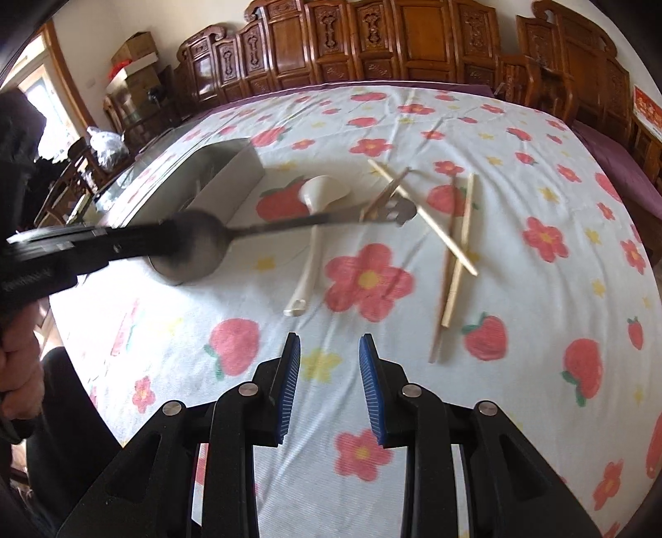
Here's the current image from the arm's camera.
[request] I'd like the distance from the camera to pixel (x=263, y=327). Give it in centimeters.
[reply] 18.8
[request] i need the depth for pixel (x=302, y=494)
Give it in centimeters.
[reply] 11.5
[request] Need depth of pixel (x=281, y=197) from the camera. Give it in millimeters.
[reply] 278
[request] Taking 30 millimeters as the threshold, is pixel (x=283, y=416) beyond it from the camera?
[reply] Yes.
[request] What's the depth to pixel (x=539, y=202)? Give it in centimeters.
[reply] 20.1
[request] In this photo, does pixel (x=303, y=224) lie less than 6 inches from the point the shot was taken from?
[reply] No.
